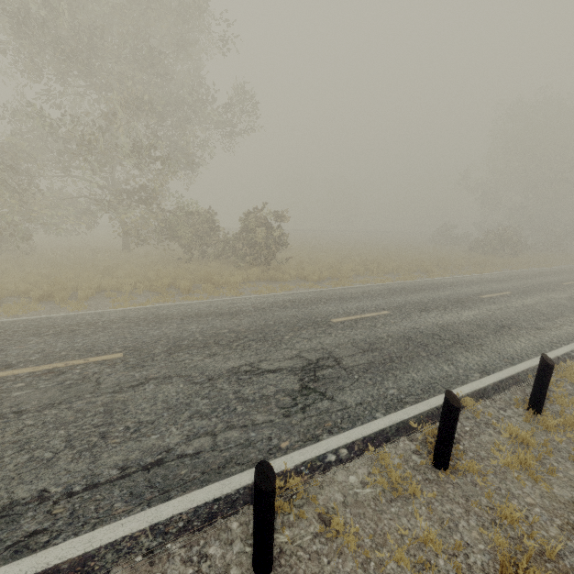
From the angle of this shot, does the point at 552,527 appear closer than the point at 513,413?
Yes

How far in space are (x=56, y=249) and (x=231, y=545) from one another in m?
22.0

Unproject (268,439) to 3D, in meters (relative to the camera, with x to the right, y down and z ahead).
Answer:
(-0.25, 2.07, 3.97)

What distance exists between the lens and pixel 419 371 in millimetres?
5878

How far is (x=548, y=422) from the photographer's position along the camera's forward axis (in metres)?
4.64

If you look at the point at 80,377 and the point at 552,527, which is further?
the point at 80,377

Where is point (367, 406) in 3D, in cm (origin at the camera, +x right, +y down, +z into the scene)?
(130, 194, 476)

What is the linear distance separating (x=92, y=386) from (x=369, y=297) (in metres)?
8.95

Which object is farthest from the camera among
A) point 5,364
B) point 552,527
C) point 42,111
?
point 42,111

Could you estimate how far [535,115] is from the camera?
3189 centimetres

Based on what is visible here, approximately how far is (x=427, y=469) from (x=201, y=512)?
283cm

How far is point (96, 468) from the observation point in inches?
134

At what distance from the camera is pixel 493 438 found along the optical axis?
442cm

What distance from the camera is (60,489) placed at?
124 inches

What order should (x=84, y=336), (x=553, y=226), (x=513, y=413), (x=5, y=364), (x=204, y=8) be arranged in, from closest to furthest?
1. (x=513, y=413)
2. (x=5, y=364)
3. (x=84, y=336)
4. (x=204, y=8)
5. (x=553, y=226)

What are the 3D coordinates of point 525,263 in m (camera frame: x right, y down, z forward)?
(19.60, -1.92, 23.95)

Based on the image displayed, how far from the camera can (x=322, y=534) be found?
2996mm

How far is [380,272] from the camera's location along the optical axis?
1734cm

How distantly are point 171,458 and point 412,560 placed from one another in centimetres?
277

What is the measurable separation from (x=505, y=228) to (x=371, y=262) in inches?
684

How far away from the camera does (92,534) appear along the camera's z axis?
277cm
